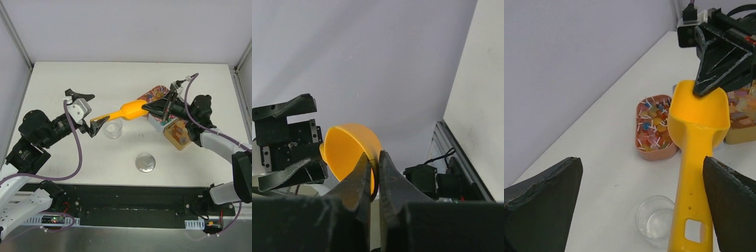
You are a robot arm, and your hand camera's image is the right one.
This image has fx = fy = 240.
### tool tip to the scoop handle seen at (691, 191), distance please
3.7 cm

